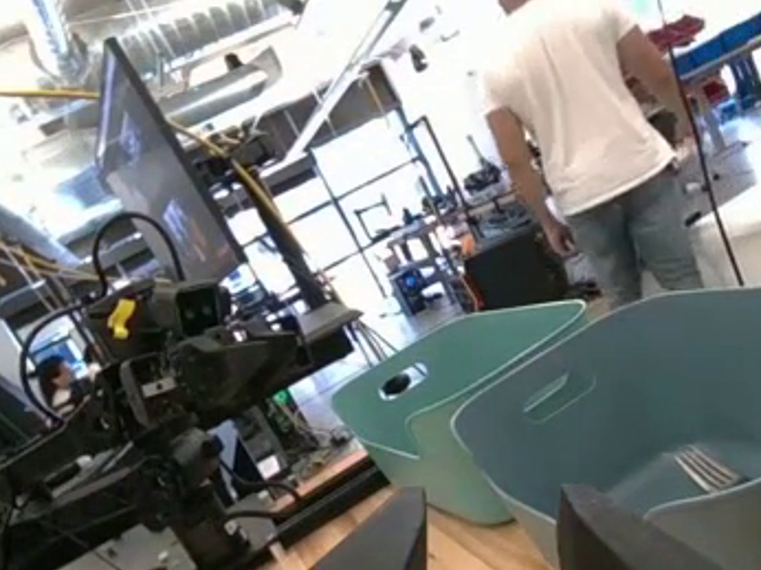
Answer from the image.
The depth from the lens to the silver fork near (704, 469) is 48.9 cm.
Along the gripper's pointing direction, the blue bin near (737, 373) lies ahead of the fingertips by 33.9 cm.
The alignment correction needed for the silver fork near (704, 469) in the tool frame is 17.6 cm right and 16.8 cm down.
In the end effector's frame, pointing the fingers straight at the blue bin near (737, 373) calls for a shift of 18.6 cm right and 9.6 cm down.
